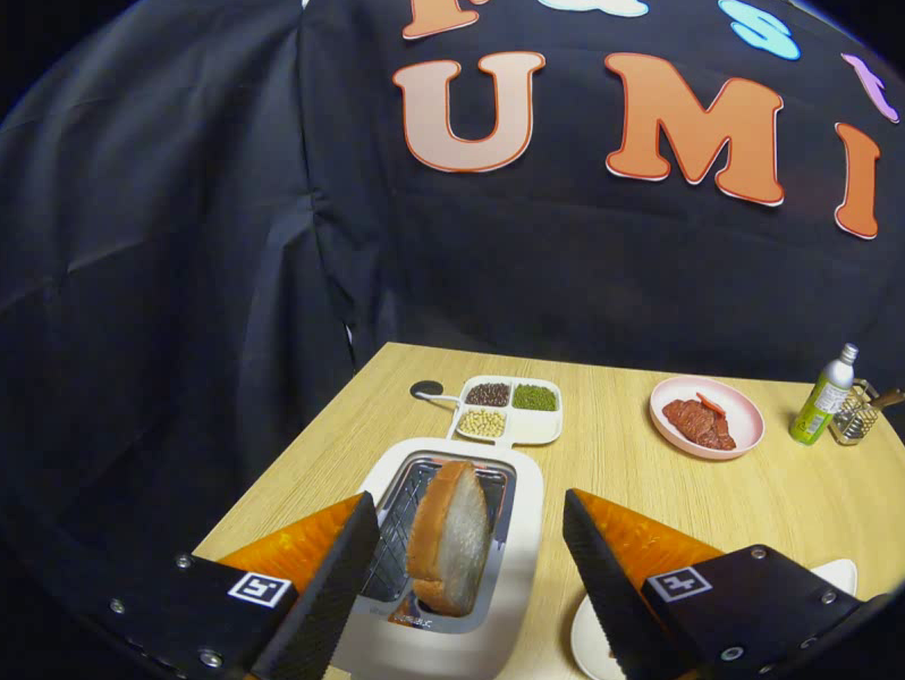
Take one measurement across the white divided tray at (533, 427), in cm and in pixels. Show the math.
Physical size ≈ 15.4 cm
Opposite edges: (458, 407), (563, 417)
Size in the image = √((563 − 458)² + (417 − 407)²) = 105 px
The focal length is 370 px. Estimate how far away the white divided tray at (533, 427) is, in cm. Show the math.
Distance from the camera = focal length × physical size ÷ size in the image = 370 × 15.4 ÷ 105 = 54.3 cm
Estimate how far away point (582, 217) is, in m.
0.665
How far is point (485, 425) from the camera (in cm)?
50.8
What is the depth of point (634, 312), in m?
0.727
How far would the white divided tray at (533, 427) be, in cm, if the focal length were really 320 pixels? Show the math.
Distance from the camera = focal length × physical size ÷ size in the image = 320 × 15.4 ÷ 105 = 46.9 cm
